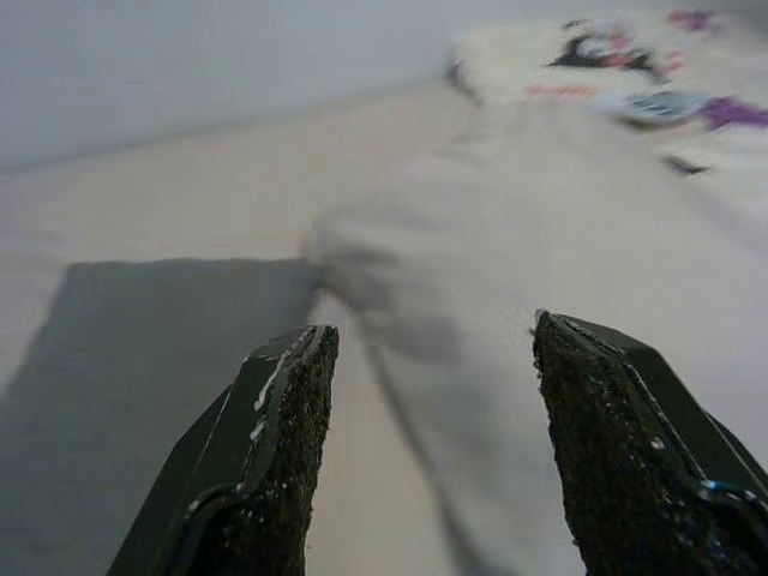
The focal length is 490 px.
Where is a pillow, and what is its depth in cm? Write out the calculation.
Pixel: (547, 210)
Opposite edges: (397, 412), (745, 236)
Apparent size = sqrt((745 - 397)^2 + (412 - 236)^2) = 390 px
Real size: about 30.8 cm
Distance from the camera = focal length * real size / apparent size = 490 * 30.8 / 390 = 38.7 cm
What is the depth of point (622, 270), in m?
0.345
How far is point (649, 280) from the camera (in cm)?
33.9
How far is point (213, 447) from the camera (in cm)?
6.6
